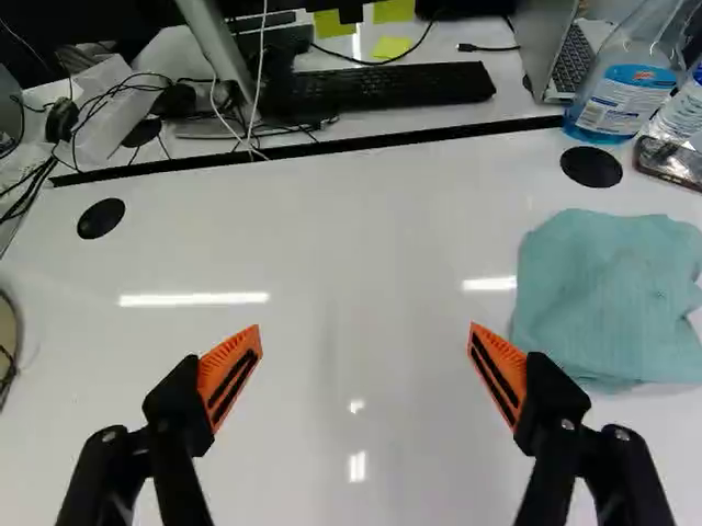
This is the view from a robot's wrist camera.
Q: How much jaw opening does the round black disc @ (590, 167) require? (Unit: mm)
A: roughly 93 millimeters
